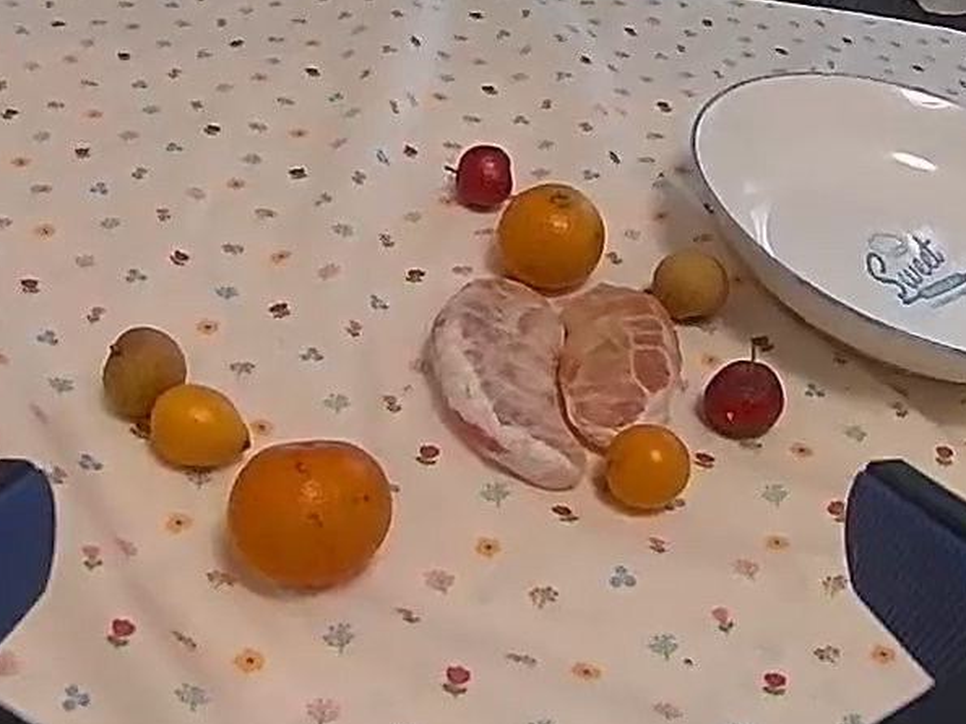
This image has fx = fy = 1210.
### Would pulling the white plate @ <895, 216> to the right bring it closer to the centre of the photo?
no

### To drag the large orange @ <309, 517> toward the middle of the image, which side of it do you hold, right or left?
right

